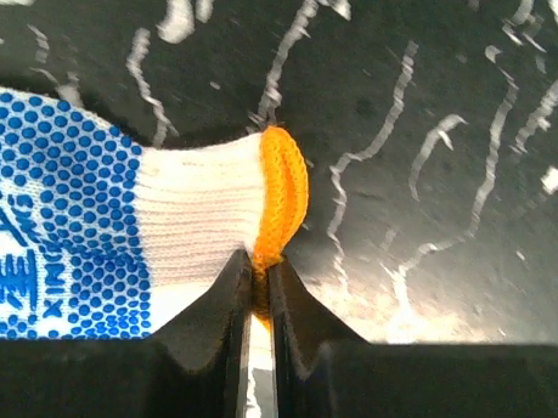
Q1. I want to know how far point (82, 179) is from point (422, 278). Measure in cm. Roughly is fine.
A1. 11 centimetres

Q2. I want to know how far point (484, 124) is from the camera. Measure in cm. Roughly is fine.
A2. 14 centimetres

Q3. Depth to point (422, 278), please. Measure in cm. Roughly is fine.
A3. 16 centimetres

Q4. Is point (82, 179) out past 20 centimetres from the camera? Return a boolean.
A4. false

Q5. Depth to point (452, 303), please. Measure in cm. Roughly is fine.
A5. 16 centimetres

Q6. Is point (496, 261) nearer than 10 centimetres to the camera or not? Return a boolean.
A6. false

